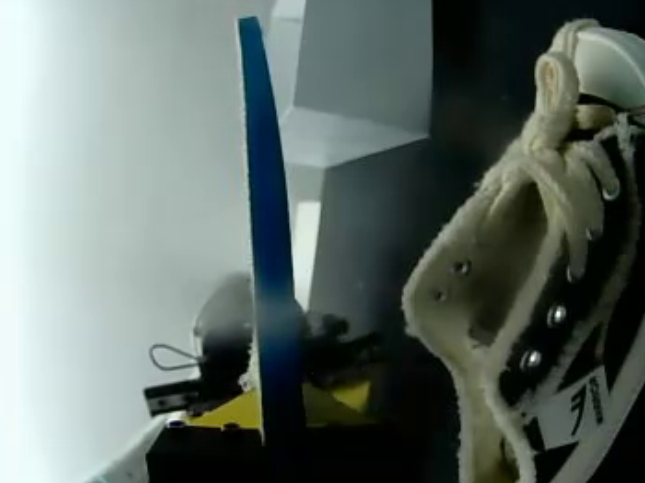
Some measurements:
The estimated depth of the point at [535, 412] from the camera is 125mm.
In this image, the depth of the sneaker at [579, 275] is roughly 119mm.
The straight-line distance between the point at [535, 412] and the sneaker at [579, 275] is 54mm.
